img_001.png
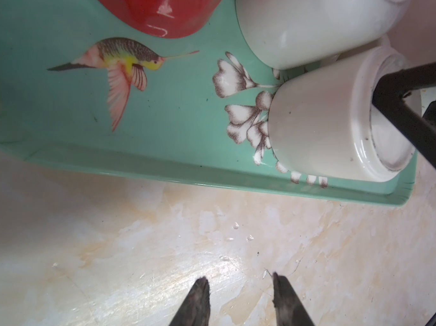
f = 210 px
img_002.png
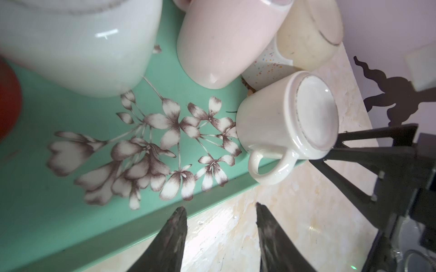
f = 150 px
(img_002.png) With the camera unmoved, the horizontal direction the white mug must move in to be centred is left.
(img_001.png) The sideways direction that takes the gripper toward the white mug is right.
